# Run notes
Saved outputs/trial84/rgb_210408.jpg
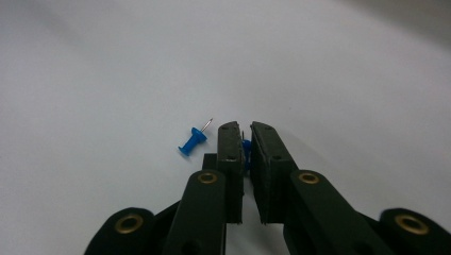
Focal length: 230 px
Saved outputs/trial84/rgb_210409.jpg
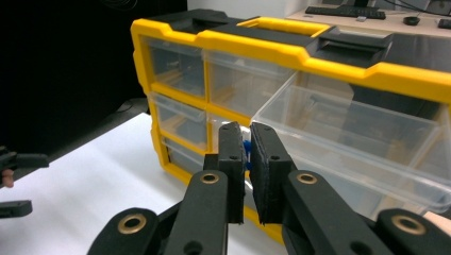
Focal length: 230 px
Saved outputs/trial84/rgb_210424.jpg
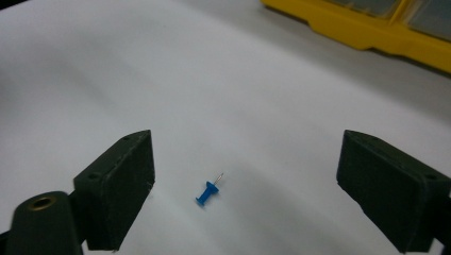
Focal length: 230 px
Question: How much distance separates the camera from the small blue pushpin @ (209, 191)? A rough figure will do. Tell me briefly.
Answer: Somewhere near 139 millimeters.

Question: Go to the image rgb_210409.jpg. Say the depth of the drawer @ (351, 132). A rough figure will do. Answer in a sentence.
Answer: The depth is 209 millimeters.

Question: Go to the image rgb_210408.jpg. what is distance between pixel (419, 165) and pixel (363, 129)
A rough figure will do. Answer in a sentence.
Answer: My estimate is 29 millimeters.

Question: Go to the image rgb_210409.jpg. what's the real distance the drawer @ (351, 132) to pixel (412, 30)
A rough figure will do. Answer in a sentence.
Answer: I'd say 1244 millimeters.

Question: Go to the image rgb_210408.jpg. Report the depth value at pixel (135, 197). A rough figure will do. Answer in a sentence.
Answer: Pixel (135, 197) sits about 105 millimeters away.

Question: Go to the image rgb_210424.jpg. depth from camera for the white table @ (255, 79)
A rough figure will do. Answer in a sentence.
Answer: Its depth is about 195 millimeters.

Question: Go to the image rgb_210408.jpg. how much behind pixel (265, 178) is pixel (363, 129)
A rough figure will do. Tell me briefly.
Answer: Just about 43 millimeters.

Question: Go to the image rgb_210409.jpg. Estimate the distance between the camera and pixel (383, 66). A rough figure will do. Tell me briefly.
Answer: Roughly 188 millimeters.

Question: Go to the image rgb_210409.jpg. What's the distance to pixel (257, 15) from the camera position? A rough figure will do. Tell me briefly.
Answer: Roughly 1387 millimeters from the viewpoint.

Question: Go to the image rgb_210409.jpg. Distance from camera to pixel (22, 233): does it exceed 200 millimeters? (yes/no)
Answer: Yes.

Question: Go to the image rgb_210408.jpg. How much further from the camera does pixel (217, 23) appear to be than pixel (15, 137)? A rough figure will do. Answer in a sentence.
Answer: Depth difference is 35 millimeters.

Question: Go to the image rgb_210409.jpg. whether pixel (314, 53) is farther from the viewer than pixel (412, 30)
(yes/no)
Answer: No.

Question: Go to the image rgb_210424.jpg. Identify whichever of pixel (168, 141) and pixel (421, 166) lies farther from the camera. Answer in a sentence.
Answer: I'd go with pixel (168, 141).

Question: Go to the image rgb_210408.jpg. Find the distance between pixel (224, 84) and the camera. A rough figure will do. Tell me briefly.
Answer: Estimated at 132 millimeters.

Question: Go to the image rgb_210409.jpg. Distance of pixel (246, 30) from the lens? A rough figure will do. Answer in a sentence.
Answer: It's about 286 millimeters away.

